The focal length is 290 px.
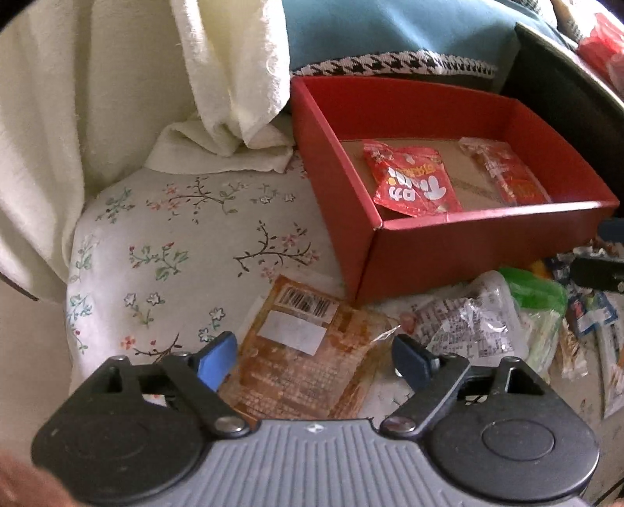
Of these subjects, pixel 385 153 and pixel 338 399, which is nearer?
pixel 338 399

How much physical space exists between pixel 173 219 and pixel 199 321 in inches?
3.45

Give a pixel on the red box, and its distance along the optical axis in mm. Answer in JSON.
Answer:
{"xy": [487, 249], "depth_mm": 151}

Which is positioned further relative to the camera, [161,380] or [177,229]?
[177,229]

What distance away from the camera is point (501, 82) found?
0.305 meters

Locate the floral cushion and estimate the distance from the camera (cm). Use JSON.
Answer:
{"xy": [175, 233], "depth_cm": 19.7}

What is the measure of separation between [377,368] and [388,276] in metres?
0.056

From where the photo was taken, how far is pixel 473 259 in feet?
0.515

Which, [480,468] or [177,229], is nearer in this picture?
[480,468]

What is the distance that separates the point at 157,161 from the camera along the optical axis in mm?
228

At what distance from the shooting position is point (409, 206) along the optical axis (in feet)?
0.638

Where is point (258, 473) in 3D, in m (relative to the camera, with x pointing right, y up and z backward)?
(-0.011, -0.039, -0.045)

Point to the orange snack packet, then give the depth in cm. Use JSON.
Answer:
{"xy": [300, 351], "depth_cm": 16.3}

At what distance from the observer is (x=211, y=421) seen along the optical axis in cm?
6.1

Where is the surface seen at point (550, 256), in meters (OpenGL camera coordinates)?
(0.216, 0.013, -0.201)

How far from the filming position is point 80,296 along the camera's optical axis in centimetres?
16.2

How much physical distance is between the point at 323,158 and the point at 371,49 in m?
0.132

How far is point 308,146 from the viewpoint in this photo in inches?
7.93

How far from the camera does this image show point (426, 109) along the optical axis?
9.90 inches

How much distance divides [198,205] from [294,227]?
7.9 centimetres
